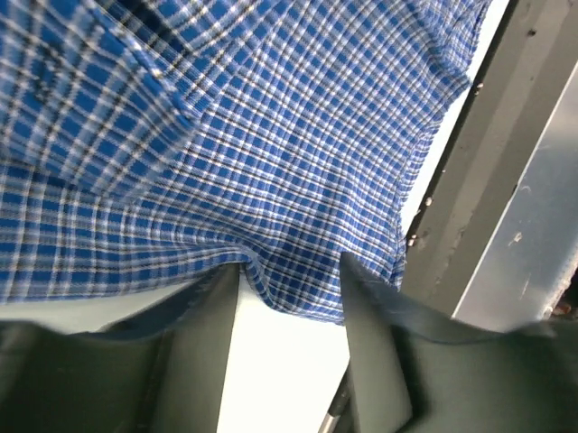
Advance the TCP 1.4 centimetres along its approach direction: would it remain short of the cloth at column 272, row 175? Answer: yes
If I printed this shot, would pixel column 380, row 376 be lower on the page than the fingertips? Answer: yes
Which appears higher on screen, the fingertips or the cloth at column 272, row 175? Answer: the cloth at column 272, row 175
